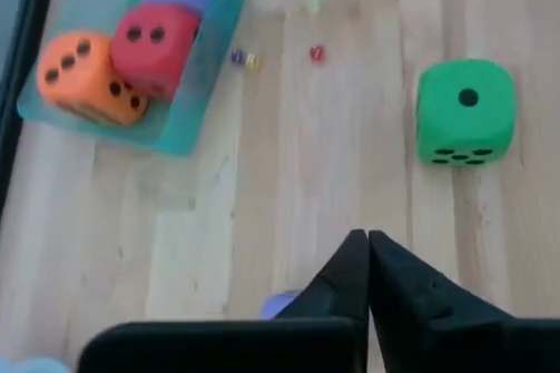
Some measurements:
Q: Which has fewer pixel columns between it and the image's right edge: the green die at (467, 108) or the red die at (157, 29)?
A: the green die
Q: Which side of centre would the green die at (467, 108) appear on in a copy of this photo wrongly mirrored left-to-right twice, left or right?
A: right
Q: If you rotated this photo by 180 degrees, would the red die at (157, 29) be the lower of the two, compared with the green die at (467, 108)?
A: yes
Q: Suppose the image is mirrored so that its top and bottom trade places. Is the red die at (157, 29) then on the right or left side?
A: left
